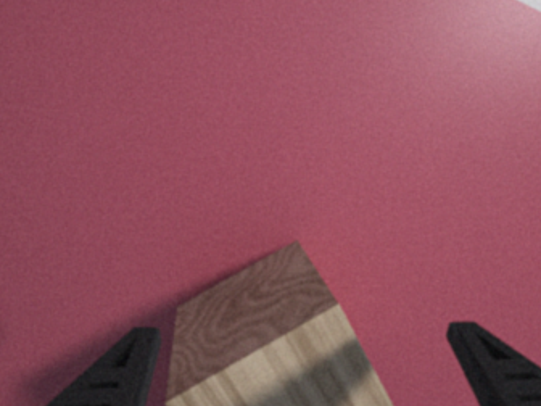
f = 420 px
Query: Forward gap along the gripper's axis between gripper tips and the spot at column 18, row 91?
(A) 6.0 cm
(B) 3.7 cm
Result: A
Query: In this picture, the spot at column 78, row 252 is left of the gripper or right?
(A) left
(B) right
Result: A
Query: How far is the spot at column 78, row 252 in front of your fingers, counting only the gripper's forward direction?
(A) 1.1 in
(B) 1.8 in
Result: B
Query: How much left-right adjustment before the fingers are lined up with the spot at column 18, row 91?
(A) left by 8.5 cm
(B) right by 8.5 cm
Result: A
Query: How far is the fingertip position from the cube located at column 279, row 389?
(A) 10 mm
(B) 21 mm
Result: B
